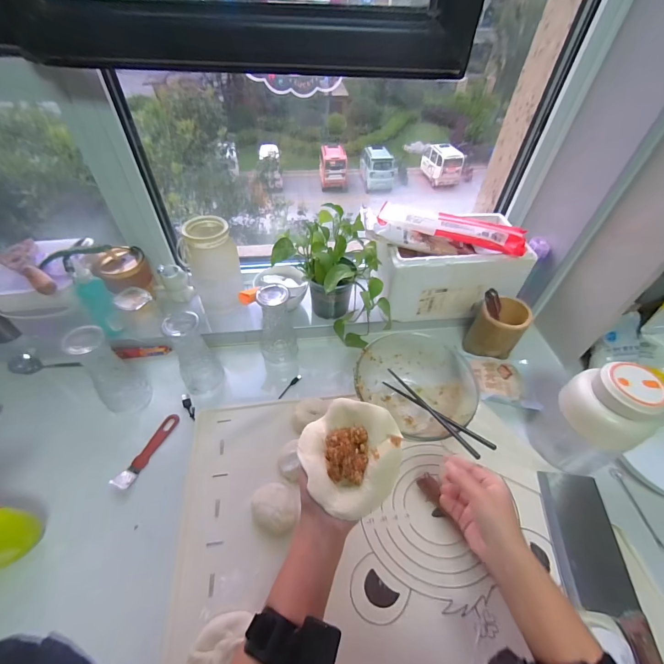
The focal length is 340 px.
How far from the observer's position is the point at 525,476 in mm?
557

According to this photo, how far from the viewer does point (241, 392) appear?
3.353ft

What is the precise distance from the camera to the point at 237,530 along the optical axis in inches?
19.62

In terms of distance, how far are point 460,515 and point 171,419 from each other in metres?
0.49

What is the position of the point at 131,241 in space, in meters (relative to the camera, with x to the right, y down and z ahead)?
(-0.403, -0.182, 0.682)

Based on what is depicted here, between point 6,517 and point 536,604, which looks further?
point 6,517

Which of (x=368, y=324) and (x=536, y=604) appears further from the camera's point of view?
(x=368, y=324)

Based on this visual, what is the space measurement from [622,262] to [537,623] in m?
0.55

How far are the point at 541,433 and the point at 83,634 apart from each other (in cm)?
72.1

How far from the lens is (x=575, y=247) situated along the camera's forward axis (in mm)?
646

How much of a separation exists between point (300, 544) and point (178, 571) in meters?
0.22

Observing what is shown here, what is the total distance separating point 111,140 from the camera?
556 millimetres

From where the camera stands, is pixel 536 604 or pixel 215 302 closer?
pixel 536 604

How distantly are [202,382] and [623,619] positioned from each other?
2.259 feet

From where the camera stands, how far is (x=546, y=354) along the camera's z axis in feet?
2.38

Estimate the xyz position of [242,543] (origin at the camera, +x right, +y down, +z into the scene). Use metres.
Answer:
(-0.129, 0.305, 0.489)

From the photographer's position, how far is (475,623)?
0.44 metres

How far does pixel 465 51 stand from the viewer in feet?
1.36

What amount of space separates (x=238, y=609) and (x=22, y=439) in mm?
469

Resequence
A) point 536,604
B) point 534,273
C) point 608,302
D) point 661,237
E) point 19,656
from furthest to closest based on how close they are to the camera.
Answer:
point 534,273, point 608,302, point 661,237, point 19,656, point 536,604

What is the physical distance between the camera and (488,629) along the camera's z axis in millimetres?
433

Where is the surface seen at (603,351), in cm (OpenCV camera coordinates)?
(52.2, 3.7, 65.4)

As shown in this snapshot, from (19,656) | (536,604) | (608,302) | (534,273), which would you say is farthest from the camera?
(534,273)
